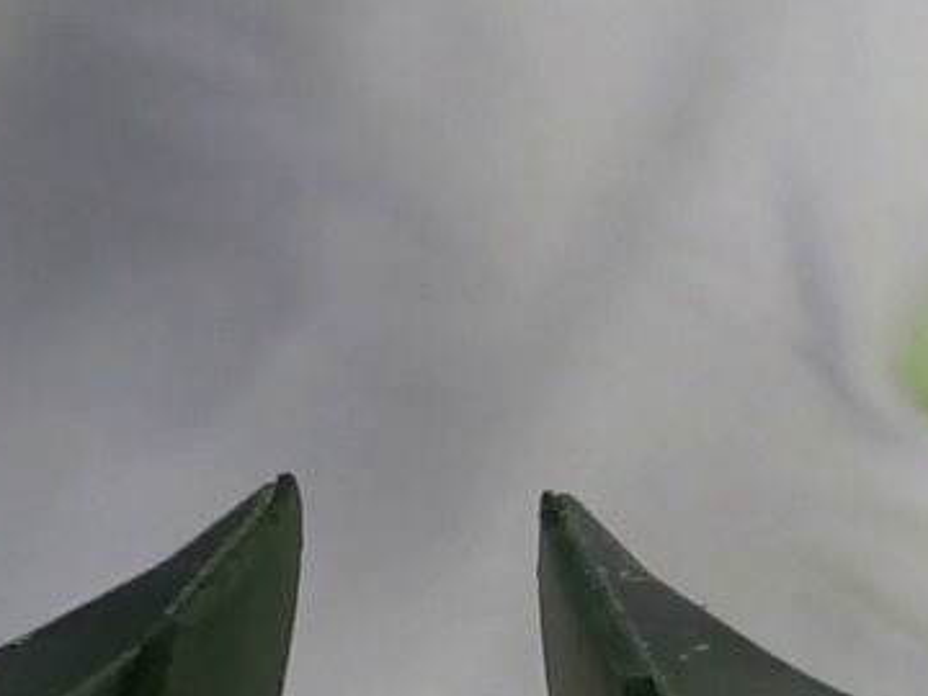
Query: how far do the fingers have to go forward to get to the white t-shirt located at (447,143)
[millimetres]
Result: Approx. 98 mm.
